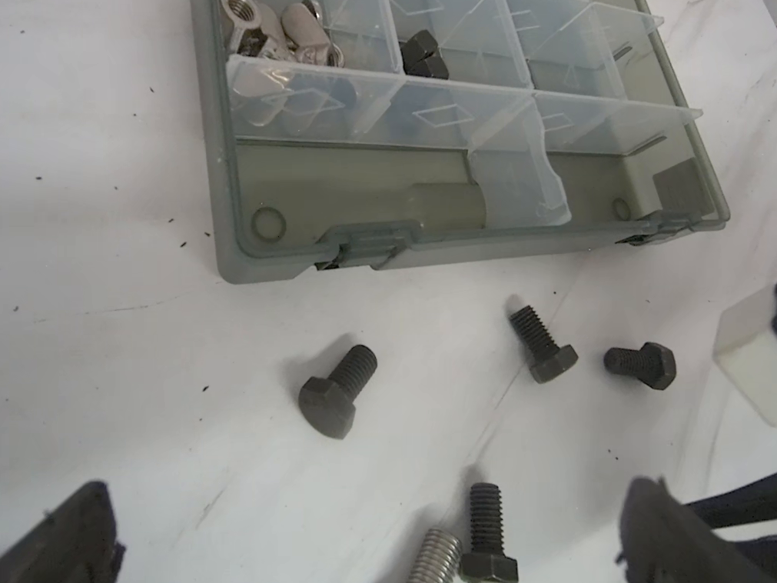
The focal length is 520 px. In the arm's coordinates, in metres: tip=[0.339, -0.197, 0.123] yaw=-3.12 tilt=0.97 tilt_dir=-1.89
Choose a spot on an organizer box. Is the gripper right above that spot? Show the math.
Organizer box: at (215, 88)
Going straight down, the gripper lands at: (228, 491)
Offset right in the image ≈ -0.028 m
Offset up in the image ≈ 0.126 m
Image right, in the arm's axes = (cos(yaw), sin(yaw)) = (cos(-3.12), sin(-3.12)) = (-1.000, -0.022)
Image up, in the arm's axes = (-sin(yaw), cos(yaw)) = (0.022, -1.000)
Move = offset right · image right + offset up · image up = -0.028 · (-1.000, -0.022) + 0.126 · (0.022, -1.000) = (0.031, -0.125) m
Target = tip + move = (0.339, -0.197) + (0.031, -0.125) = (0.370, -0.322) m
Length of the move = √(0.031² + (-0.125)²) = 0.129 m
Lined up (within 0.02 m)? 0.129 ≥ 0.02, so no
